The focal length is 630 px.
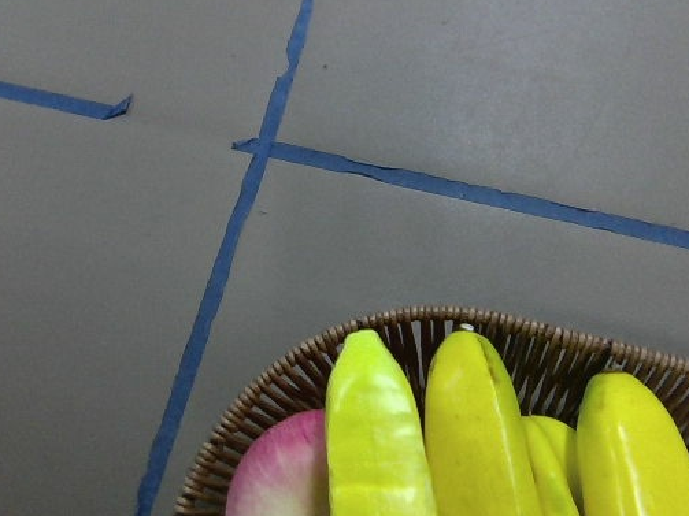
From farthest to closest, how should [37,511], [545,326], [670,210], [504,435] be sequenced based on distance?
[670,210]
[37,511]
[545,326]
[504,435]

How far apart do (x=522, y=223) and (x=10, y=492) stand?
0.965 feet

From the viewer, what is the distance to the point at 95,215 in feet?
1.148

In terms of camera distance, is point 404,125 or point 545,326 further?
point 404,125

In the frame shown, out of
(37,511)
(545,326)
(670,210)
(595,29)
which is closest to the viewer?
(545,326)

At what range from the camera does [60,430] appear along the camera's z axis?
317 mm

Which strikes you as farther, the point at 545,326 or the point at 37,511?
the point at 37,511

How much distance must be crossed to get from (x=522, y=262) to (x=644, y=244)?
6.4 centimetres

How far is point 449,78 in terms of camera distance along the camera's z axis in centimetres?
36.4

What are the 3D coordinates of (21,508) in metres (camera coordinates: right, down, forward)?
(-0.159, 0.124, 0.307)

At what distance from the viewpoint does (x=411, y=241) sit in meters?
0.337

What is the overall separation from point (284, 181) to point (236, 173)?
2.8cm

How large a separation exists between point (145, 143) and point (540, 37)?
0.767 ft

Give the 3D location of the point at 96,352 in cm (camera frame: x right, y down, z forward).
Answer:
(-12.9, 4.9, 32.8)

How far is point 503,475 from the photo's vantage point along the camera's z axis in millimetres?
216

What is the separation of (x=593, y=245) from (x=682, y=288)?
4.8 centimetres

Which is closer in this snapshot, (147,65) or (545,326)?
(545,326)

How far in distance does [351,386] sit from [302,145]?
0.179 metres

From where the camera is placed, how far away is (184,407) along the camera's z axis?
317 millimetres

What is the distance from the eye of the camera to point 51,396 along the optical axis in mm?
322

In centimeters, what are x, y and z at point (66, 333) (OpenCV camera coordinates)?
(-14.7, 4.0, 33.1)

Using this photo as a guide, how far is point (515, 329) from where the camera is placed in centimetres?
27.5

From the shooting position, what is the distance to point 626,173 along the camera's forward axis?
0.342 metres
